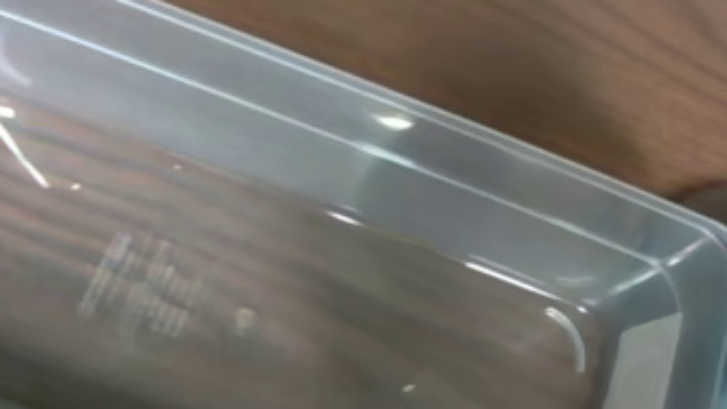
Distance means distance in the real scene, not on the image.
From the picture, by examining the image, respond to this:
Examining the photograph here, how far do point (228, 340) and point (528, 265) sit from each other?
0.404 feet

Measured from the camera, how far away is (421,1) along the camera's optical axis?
0.35 meters

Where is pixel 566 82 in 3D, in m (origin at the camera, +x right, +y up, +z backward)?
(0.099, 0.059, -0.342)

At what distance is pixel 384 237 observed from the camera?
0.30 meters

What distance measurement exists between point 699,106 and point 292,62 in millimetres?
224

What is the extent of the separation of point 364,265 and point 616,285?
0.340ft

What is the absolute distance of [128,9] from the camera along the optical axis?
228mm

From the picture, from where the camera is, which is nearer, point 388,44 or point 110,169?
point 110,169

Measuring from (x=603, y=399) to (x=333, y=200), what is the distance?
0.14 m

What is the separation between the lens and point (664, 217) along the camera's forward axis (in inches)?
8.38

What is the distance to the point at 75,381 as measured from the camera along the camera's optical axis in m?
0.28

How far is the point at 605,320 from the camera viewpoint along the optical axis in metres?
0.29

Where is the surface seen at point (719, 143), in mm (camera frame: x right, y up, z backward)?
(176, 31, -335)

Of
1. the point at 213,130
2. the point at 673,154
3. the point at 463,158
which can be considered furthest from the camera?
the point at 673,154

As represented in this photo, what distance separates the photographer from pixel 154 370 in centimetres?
28.0

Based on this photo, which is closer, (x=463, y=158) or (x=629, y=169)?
(x=463, y=158)

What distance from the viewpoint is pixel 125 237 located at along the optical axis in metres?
0.30

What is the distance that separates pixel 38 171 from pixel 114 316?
6.7 centimetres

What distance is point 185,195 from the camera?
306 millimetres

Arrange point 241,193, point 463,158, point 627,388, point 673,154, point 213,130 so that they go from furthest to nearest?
point 673,154, point 241,193, point 213,130, point 627,388, point 463,158

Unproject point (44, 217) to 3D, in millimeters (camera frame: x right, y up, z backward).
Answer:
(-122, -6, -300)

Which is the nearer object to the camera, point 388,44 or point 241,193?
point 241,193

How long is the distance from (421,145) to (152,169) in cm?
12.9
